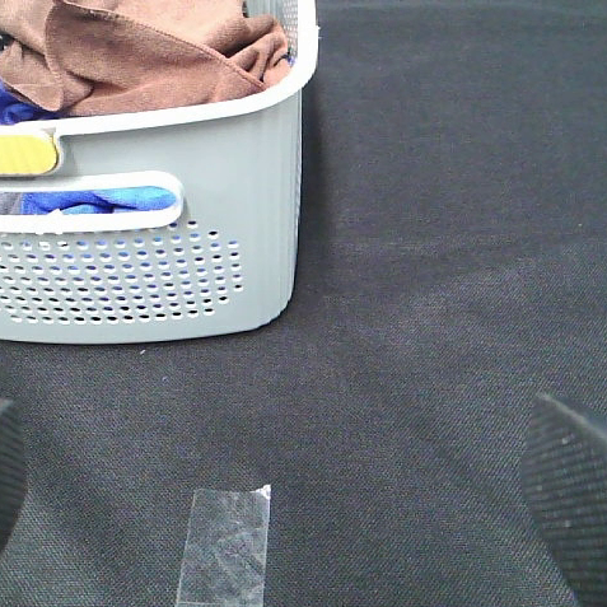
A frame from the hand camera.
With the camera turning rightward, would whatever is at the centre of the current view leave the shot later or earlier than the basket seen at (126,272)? Later.
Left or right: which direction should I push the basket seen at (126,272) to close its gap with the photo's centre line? Right.
